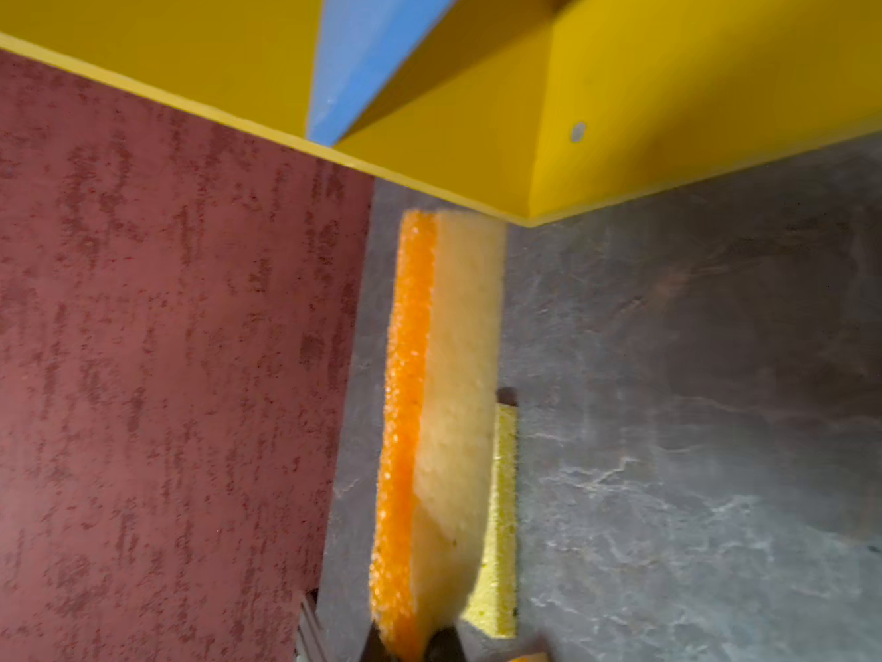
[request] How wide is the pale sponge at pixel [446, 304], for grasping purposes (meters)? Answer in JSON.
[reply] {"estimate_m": 0.021}
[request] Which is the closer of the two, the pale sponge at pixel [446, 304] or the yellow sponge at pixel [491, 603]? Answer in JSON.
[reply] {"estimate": "pale sponge"}
